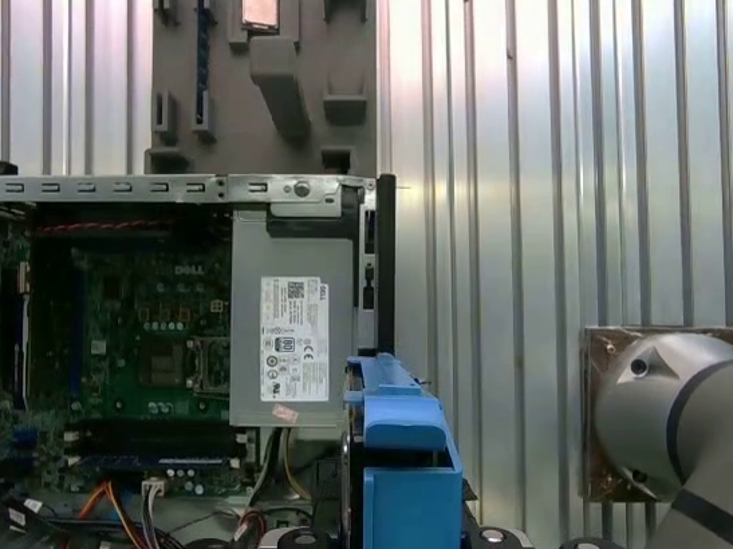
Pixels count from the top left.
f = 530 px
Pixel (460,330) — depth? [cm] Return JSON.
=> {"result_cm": 49.2}
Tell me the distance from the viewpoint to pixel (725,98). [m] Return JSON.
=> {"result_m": 0.514}
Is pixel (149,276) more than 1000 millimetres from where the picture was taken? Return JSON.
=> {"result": false}
